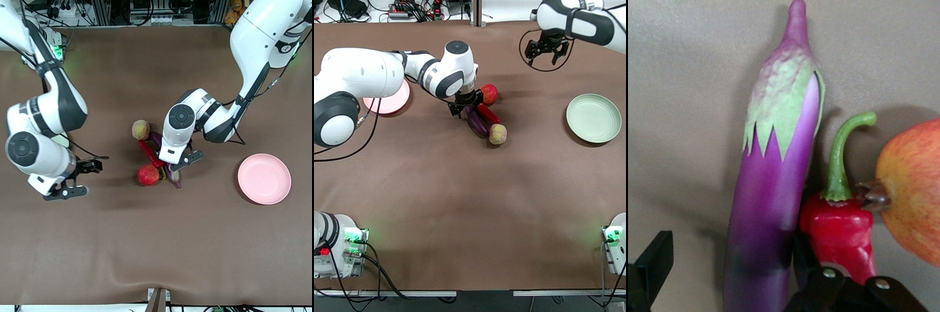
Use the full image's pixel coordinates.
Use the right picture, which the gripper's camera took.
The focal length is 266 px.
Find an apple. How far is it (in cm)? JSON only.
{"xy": [928, 190], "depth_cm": 10.9}
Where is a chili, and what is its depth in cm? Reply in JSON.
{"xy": [840, 226], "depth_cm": 13.7}
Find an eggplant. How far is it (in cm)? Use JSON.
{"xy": [769, 190], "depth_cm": 12.8}
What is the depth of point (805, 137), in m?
0.126
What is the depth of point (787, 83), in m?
0.118
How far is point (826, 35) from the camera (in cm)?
14.4
